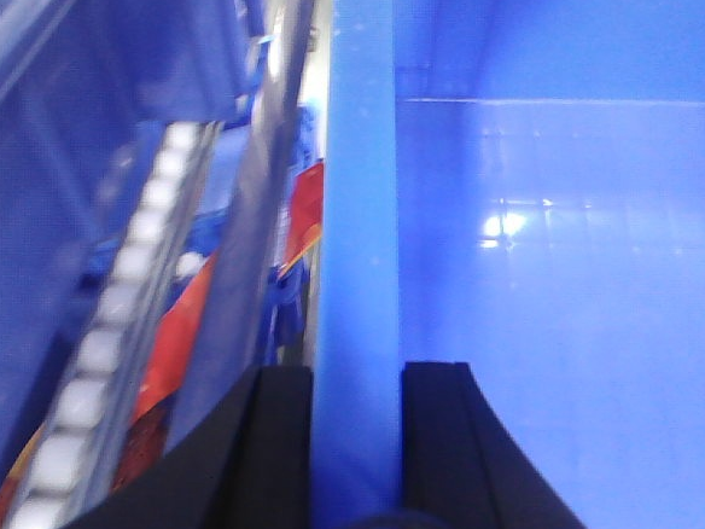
- Is the white-roller track at (106, 341) less than 620 millimetres away from where the picture was taken? (Y/N)
= Y.
- How far is the spot at (223, 344) from where the picture was taken (millimeters)?
= 366
- I'd like the distance from the camera to the spot at (261, 19). (Unit: millimeters)
= 514
- Please compare the spot at (407, 139) and the spot at (120, 494) and say which is nearer to the camera.
= spot at (120, 494)
